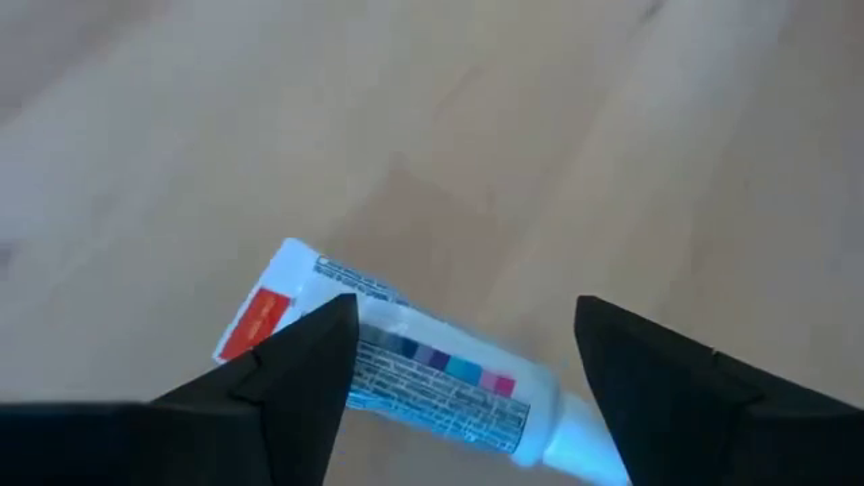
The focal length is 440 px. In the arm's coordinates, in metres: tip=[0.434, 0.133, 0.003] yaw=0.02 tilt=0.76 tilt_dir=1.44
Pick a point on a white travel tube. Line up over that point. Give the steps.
White travel tube: at (432, 371)
Going straight down, the gripper lands at: (467, 320)
Offset right in the image: about -0.010 m
Offset up in the image: about -0.013 m
Image right, in the arm's axes = (cos(yaw), sin(yaw)) = (cos(0.02), sin(0.02)) = (1.000, 0.020)
Image up, in the arm's axes = (-sin(yaw), cos(yaw)) = (-0.020, 1.000)
Move = offset right * image right + offset up * image up = -0.010 * (1.000, 0.020) + (-0.013) * (-0.020, 1.000) = (-0.010, -0.013) m
Target = tip + move = (0.434, 0.133) + (-0.010, -0.013) = (0.424, 0.120) m
Distance to move = sqrt((-0.010)^2 + (-0.013)^2) = 0.016 m
Lined up before moving (within 0.02 m)? 0.016 < 0.02, so yes
